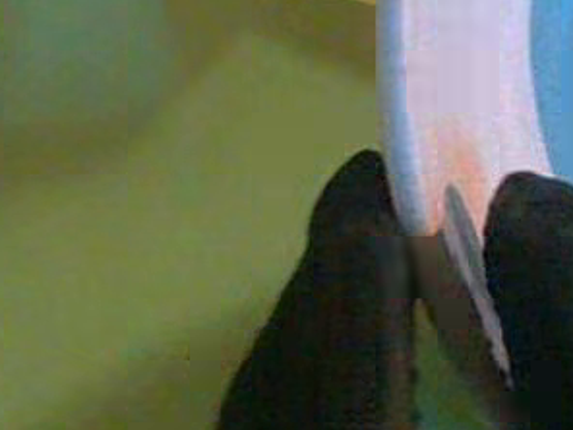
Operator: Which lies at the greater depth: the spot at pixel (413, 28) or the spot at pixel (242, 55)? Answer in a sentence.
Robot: The spot at pixel (242, 55), it's more distant.
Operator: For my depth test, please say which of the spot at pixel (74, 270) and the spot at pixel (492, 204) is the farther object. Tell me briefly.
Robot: Farther: the spot at pixel (74, 270)
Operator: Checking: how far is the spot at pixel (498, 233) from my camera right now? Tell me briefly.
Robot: 81 mm, roughly.
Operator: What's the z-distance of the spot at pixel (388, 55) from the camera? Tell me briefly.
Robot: Maybe 79 mm.
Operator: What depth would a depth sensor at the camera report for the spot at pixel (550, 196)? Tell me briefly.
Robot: 82 mm or so.
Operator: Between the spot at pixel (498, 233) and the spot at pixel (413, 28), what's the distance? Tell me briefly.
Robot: About 23 mm apart.
